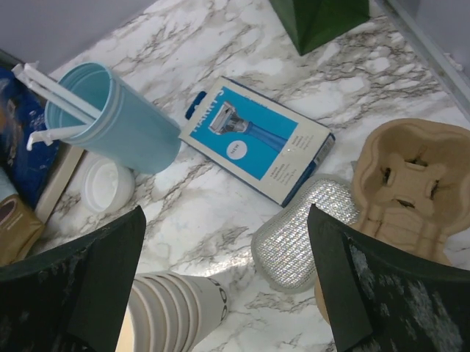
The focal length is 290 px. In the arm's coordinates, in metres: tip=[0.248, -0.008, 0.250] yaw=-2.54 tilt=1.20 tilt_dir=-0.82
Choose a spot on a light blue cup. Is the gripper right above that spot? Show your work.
Light blue cup: at (133, 133)
Going straight down, the gripper lands at: (298, 244)
Gap right in the image: about -0.196 m
Gap up in the image: about 0.144 m
Image right, in the arm's axes = (cos(yaw), sin(yaw)) = (cos(-2.54), sin(-2.54)) = (-0.824, -0.566)
Image up, in the arm's axes = (-sin(yaw), cos(yaw)) = (0.566, -0.824)
Move = gap right * image right + gap up * image up = -0.196 * (-0.824, -0.566) + 0.144 * (0.566, -0.824) = (0.243, -0.008) m
Goal = tip + move = (0.248, -0.008) + (0.243, -0.008) = (0.491, -0.016) m
Distance to move = sqrt(0.243^2 + (-0.008)^2) = 0.243 m
Lined up (within 0.02 m)? 0.243 >= 0.02, so no
